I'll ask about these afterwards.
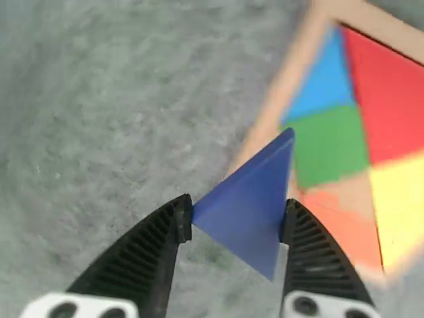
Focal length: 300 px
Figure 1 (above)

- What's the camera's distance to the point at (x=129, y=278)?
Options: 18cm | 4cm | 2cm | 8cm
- 8cm
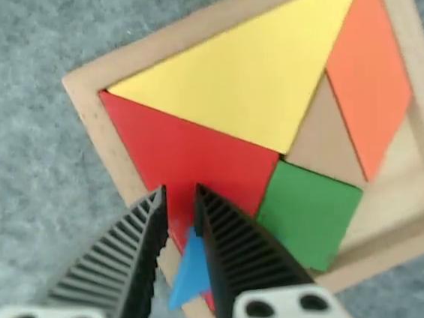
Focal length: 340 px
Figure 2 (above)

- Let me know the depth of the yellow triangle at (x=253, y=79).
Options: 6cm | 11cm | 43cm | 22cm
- 11cm
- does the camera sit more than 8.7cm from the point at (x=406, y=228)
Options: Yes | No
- Yes
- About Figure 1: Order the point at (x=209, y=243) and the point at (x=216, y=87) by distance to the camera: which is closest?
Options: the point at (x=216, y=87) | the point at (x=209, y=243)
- the point at (x=216, y=87)
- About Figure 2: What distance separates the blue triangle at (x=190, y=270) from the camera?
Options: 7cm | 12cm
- 12cm
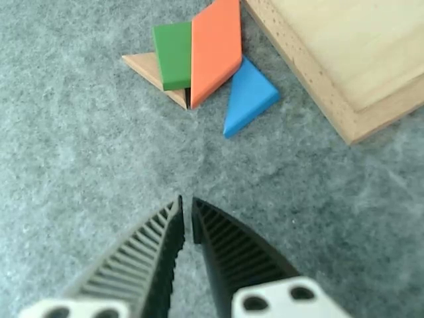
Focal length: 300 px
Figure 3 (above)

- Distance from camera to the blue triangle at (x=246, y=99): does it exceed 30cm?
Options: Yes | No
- No
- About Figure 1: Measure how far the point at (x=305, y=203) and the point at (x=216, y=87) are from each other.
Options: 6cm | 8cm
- 8cm
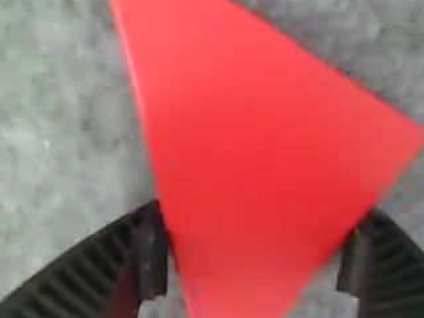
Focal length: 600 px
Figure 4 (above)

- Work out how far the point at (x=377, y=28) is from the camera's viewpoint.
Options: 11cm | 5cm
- 11cm
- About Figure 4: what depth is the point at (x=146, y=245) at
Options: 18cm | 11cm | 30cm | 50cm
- 11cm
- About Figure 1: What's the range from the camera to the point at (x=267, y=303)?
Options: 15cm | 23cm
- 23cm
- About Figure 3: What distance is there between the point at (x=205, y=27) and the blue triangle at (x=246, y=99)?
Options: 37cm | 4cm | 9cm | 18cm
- 4cm
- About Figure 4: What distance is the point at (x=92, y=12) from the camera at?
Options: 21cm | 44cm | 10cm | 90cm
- 10cm
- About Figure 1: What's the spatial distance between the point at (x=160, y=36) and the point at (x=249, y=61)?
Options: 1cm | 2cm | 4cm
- 4cm
